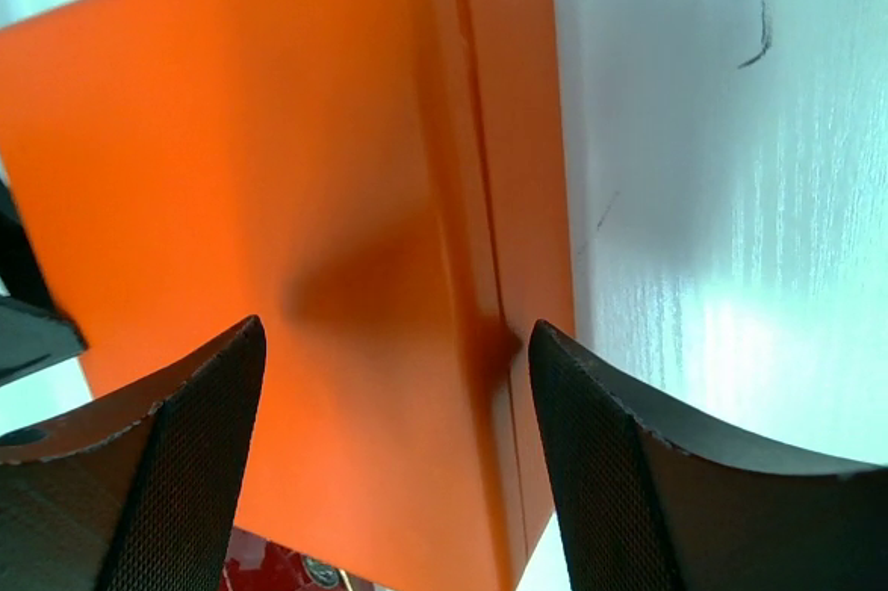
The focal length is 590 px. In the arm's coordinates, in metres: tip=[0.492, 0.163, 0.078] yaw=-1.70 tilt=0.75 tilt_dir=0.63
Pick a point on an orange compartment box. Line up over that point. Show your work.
Orange compartment box: at (298, 127)
Where the gripper would land: (395, 333)
Gap right in the image ≈ -0.018 m
Gap up in the image ≈ 0.051 m
Image right, in the arm's axes = (cos(yaw), sin(yaw)) = (cos(-1.70), sin(-1.70)) = (-0.129, -0.992)
Image up, in the arm's axes = (-sin(yaw), cos(yaw)) = (0.992, -0.129)
Move = gap right * image right + gap up * image up = -0.018 * (-0.129, -0.992) + 0.051 * (0.992, -0.129) = (0.053, 0.011) m
New position = tip + move = (0.492, 0.163) + (0.053, 0.011) = (0.545, 0.174) m
Distance to move = sqrt(0.053^2 + 0.011^2) = 0.054 m
Already lined up (within 0.02 m)? 0.054 >= 0.02, so no
